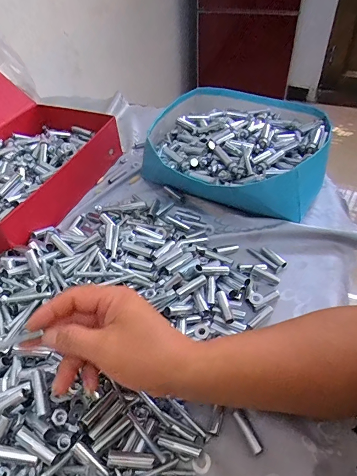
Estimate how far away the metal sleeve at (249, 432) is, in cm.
31.9
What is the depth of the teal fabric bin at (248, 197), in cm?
58.4
